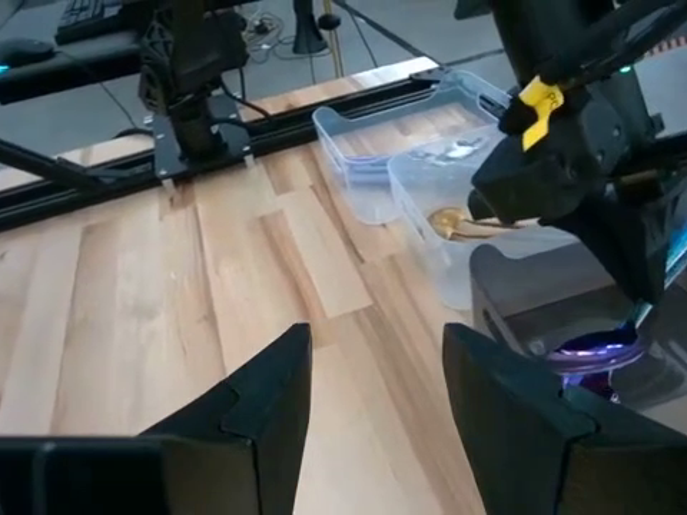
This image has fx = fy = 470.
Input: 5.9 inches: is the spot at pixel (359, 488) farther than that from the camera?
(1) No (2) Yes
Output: (2)
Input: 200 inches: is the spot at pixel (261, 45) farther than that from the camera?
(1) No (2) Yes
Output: (1)
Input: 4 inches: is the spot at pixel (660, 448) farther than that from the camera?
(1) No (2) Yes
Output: (1)
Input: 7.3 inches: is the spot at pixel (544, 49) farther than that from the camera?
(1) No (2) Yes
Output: (2)
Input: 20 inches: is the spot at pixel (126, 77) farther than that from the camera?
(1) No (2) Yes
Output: (2)
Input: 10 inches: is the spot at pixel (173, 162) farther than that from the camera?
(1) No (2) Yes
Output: (2)
